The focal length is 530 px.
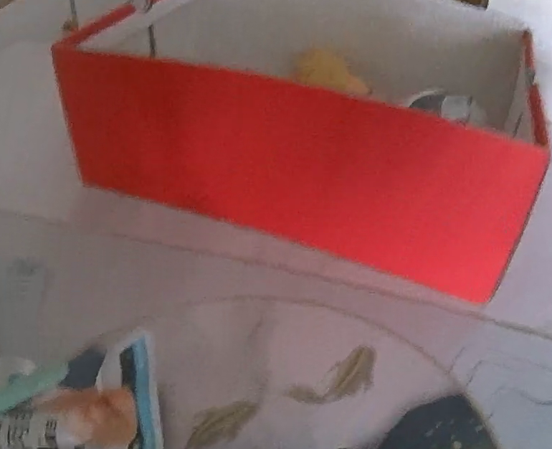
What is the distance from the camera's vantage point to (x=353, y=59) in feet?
1.300

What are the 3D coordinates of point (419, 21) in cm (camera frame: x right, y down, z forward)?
(10.6, -15.0, 36.1)

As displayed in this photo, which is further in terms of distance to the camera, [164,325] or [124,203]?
[124,203]

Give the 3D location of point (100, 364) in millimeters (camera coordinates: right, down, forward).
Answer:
(-79, 61, 224)

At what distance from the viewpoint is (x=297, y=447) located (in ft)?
0.665

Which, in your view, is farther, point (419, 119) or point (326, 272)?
point (326, 272)

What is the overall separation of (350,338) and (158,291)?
0.318ft

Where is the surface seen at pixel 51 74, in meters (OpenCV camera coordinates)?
(-0.201, -0.148, 0.455)

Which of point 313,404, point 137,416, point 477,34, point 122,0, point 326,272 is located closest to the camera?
point 137,416

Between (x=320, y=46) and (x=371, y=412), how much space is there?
0.931ft

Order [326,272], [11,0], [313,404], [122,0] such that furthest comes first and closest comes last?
1. [122,0]
2. [11,0]
3. [326,272]
4. [313,404]

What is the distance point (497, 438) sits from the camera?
0.212 m

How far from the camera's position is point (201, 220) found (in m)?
0.303

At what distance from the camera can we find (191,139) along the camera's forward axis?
0.880 feet

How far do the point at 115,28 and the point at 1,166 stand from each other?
127 millimetres

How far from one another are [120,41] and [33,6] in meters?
0.498

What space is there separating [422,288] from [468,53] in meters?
0.192

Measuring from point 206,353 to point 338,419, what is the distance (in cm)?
6.6

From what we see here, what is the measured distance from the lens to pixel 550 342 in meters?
0.258

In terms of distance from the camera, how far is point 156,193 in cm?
30.5

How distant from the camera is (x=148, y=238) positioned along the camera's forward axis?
0.289 m

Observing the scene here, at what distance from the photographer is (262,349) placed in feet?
0.782

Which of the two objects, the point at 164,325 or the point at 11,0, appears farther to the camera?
the point at 11,0
